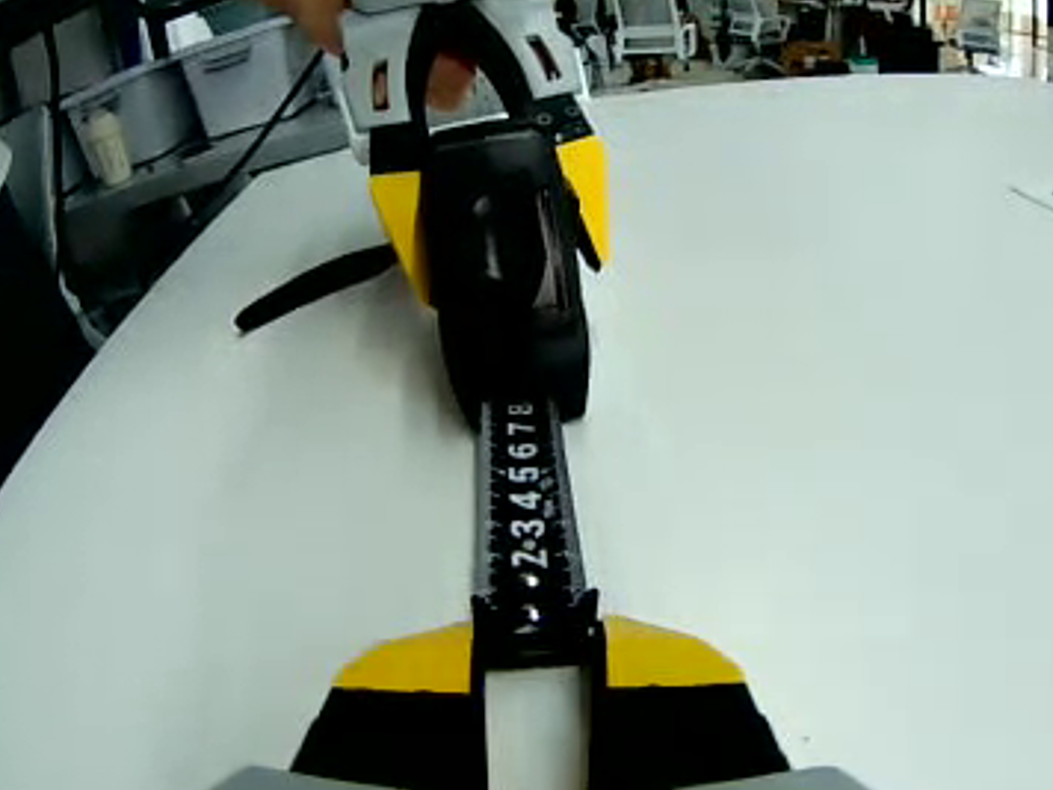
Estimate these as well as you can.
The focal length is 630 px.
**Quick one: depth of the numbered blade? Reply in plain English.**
Estimated at 0.117 meters.

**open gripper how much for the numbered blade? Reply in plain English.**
Something like 0.022 meters.

